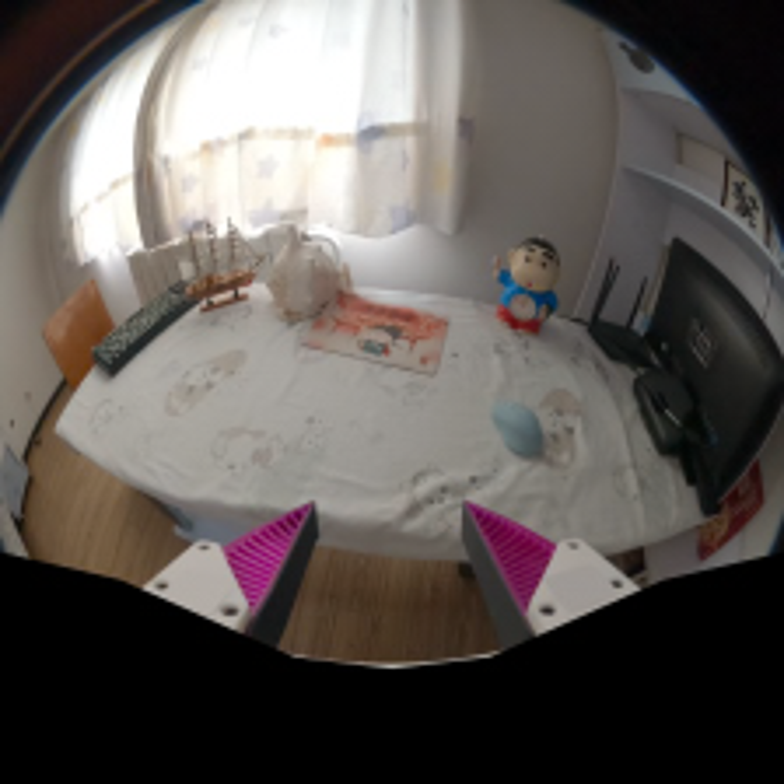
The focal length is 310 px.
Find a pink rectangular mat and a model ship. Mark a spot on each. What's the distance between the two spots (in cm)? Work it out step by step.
Pink rectangular mat: at (376, 334), depth: about 60.1 cm
Model ship: at (218, 267), depth: about 61.7 cm
Gap in the image plane: about 43.6 cm
Depth gap = 61.7 - 60.1 = 1.6 cm
Total distance = sqrt(gap in the image plane^2 + depth gap^2) = sqrt(43.6^2 + 1.6^2) = 43.6 cm
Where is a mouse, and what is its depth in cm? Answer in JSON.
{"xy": [526, 425], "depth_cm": 42.0}
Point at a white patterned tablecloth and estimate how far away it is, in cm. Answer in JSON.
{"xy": [316, 439], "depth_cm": 41.7}
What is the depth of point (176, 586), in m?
0.061
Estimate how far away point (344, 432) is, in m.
0.430
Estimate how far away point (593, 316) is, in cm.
66.8
